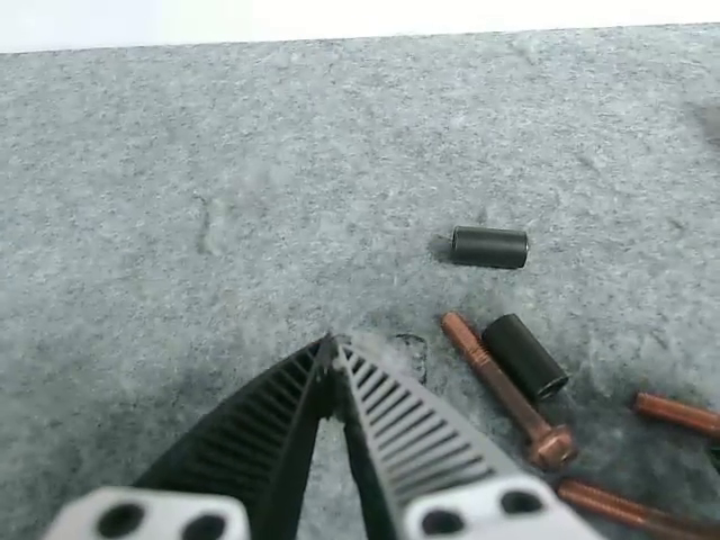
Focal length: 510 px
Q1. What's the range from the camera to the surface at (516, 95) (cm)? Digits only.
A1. 34.1

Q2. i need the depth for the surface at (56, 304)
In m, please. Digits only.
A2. 0.243

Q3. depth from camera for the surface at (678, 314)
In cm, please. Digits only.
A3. 22.7

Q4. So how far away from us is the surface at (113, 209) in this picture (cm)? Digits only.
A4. 28.3

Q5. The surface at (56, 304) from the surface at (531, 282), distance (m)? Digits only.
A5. 0.226

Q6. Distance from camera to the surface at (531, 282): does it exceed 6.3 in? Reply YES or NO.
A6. YES

